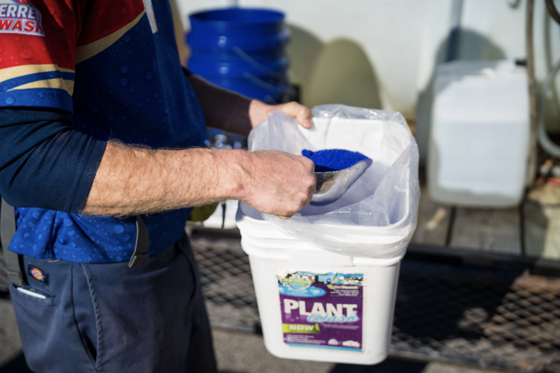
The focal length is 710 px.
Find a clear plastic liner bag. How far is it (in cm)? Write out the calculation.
Location: (369, 195)
Endpoints: (280, 111), (403, 252)
Apparent size = sqrt((403 - 280)^2 + (252 - 111)^2) = 187 px
Actual size: about 28.7 cm
Depth = focal length * actual size / apparent size = 710 * 28.7 / 187 = 109.0 cm
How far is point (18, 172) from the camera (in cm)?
89.3
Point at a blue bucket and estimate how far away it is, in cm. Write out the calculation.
Location: (241, 50)
Endpoints: (190, 19), (287, 78)
Apparent size = sqrt((287 - 190)^2 + (78 - 19)^2) = 114 px
Actual size: about 31.5 cm
Depth = focal length * actual size / apparent size = 710 * 31.5 / 114 = 196.2 cm
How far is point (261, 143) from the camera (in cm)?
112.8
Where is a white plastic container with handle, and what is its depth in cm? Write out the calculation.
Location: (334, 242)
Endpoints: (312, 358), (359, 110)
Apparent size = sqrt((359 - 312)^2 + (358 - 110)^2) = 252 px
Actual size: about 38.4 cm
Depth = focal length * actual size / apparent size = 710 * 38.4 / 252 = 108.2 cm
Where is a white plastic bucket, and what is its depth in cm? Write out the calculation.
Location: (318, 297)
Endpoints: (236, 219), (389, 346)
Apparent size = sqrt((389 - 236)^2 + (346 - 219)^2) = 199 px
Actual size: about 30.1 cm
Depth = focal length * actual size / apparent size = 710 * 30.1 / 199 = 107.4 cm
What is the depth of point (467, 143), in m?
1.816
